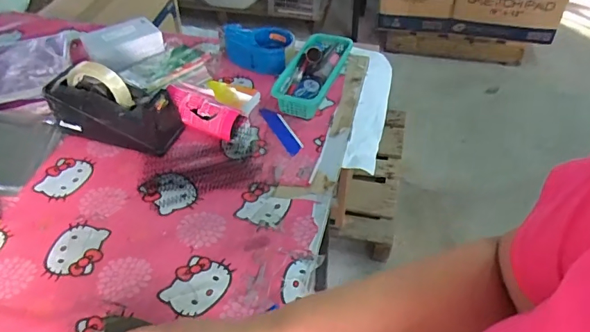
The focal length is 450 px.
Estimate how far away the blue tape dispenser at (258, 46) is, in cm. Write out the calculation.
Edges: (223, 37), (294, 43)
Actual size ≈ 14.5 cm
Size in the image = sqrt((294 - 223)^2 + (43 - 37)^2) = 71 px
Distance = focal length * actual size / size in the image = 450 * 14.5 / 71 = 91.9 cm
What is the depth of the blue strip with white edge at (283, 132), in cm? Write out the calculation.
Edges: (263, 108), (296, 154)
Actual size ≈ 9.7 cm
Size in the image = sqrt((296 - 263)^2 + (154 - 108)^2) = 57 px
Distance = focal length * actual size / size in the image = 450 * 9.7 / 57 = 76.6 cm
